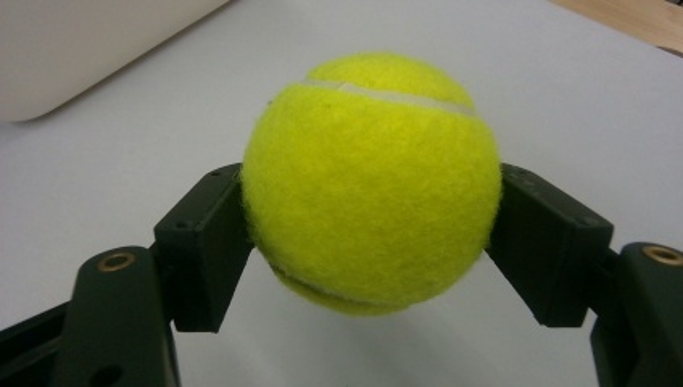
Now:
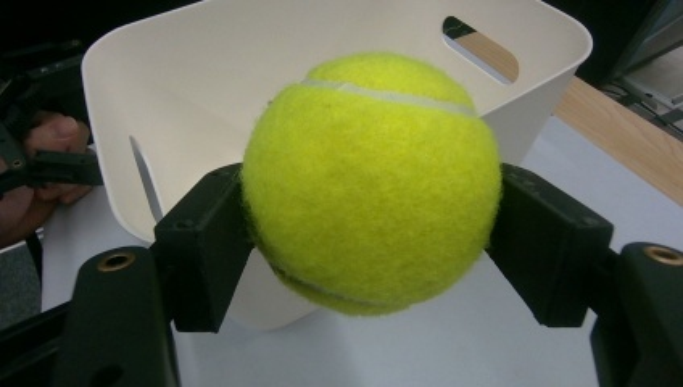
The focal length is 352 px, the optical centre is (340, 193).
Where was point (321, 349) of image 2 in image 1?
[95, 127]
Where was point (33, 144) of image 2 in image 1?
out of view
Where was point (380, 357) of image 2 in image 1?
[156, 116]
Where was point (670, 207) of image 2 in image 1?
out of view
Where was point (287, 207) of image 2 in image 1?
moved
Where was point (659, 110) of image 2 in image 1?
out of view
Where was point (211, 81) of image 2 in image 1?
out of view
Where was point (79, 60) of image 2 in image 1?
out of view
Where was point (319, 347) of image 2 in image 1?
[93, 126]
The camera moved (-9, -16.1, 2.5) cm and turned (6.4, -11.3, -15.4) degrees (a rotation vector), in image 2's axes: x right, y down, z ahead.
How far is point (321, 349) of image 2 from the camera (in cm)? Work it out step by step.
In image 1: (95, 127)
Lens distortion: small
With the camera's turn undone = (95, 127) rotated by (-6.4, 11.3, 15.4) degrees = (207, 125)
Disparity in y = 125 − 349 = -224 px
Pixels from centre = 125 − 193 = -68 px
Depth = (focal length × move down − pixels from centre × move ahead) ÷ disparity = (352 × (-16.1) − (-68) × 2.5) ÷ (-224) = (-5667.2 − (-170)) ÷ (-224) = -5497.2 ÷ (-224) = 24.5 cm
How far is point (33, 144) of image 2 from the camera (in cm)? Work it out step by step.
In image 1: out of view, so can't triangulate
Depth ≈ 25.5 cm
